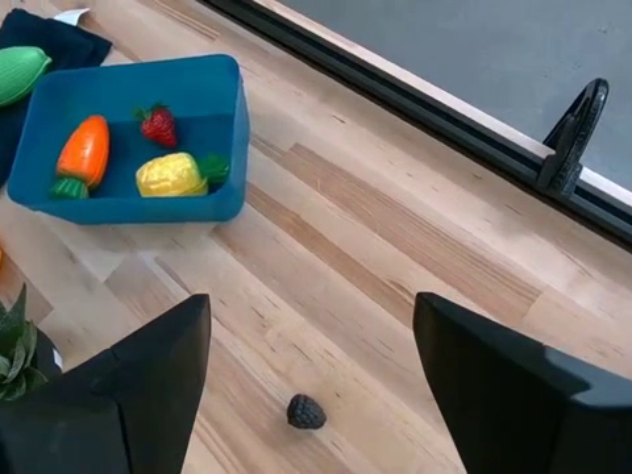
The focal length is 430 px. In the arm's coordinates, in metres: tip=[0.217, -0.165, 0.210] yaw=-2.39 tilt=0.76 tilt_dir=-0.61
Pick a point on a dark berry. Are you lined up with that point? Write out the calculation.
Dark berry: at (304, 414)
Going straight down, the gripper lands at: (351, 373)
Gap right in the picture ≈ -0.032 m
Gap up in the picture ≈ -0.028 m
Picture right, in the arm's axes = (cos(yaw), sin(yaw)) = (cos(-2.39), sin(-2.39)) = (-0.731, -0.683)
Picture up, in the arm's axes = (-sin(yaw), cos(yaw)) = (0.683, -0.731)
Move = gap right × picture right + gap up × picture up = -0.032 × (-0.731, -0.683) + (-0.028) × (0.683, -0.731) = (0.004, 0.042) m
New position = tip + move = (0.217, -0.165) + (0.004, 0.042) = (0.221, -0.123) m
Distance to move = √(0.004² + 0.042²) = 0.042 m
Lined up (within 0.02 m)? 0.042 ≥ 0.02, so no
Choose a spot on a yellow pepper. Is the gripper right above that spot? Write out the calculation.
Yellow pepper: at (170, 173)
Going straight down, the gripper lands at: (351, 373)
Gap right in the picture ≈ -0.129 m
Gap up in the picture ≈ 0.148 m
Picture right, in the arm's axes = (cos(yaw), sin(yaw)) = (cos(-2.39), sin(-2.39)) = (-0.731, -0.683)
Picture up, in the arm's axes = (-sin(yaw), cos(yaw)) = (0.683, -0.731)
Move = gap right × picture right + gap up × picture up = -0.129 × (-0.731, -0.683) + 0.148 × (0.683, -0.731) = (0.195, -0.020) m
New position = tip + move = (0.217, -0.165) + (0.195, -0.020) = (0.412, -0.185) m
Distance to move = √(0.195² + (-0.020)²) = 0.196 m
Lined up (within 0.02 m)? 0.196 ≥ 0.02, so no
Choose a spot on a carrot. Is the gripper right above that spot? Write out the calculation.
Carrot: at (82, 162)
Going straight down, the gripper lands at: (351, 373)
Gap right in the picture ≈ -0.220 m
Gap up in the picture ≈ 0.175 m
Picture right, in the arm's axes = (cos(yaw), sin(yaw)) = (cos(-2.39), sin(-2.39)) = (-0.731, -0.683)
Picture up, in the arm's axes = (-sin(yaw), cos(yaw)) = (0.683, -0.731)
Move = gap right × picture right + gap up × picture up = -0.220 × (-0.731, -0.683) + 0.175 × (0.683, -0.731) = (0.280, 0.022) m
New position = tip + move = (0.217, -0.165) + (0.280, 0.022) = (0.497, -0.143) m
Distance to move = √(0.280² + 0.022²) = 0.281 m
Lined up (within 0.02 m)? 0.281 ≥ 0.02, so no
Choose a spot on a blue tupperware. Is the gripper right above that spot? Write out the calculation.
Blue tupperware: at (194, 83)
Going straight down, the gripper lands at: (351, 373)
Gap right in the picture ≈ -0.118 m
Gap up in the picture ≈ 0.237 m
Picture right, in the arm's axes = (cos(yaw), sin(yaw)) = (cos(-2.39), sin(-2.39)) = (-0.731, -0.683)
Picture up, in the arm's axes = (-sin(yaw), cos(yaw)) = (0.683, -0.731)
Move = gap right × picture right + gap up × picture up = -0.118 × (-0.731, -0.683) + 0.237 × (0.683, -0.731) = (0.248, -0.093) m
New position = tip + move = (0.217, -0.165) + (0.248, -0.093) = (0.465, -0.258) m
Distance to move = √(0.248² + (-0.093)²) = 0.265 m
Lined up (within 0.02 m)? 0.265 ≥ 0.02, so no
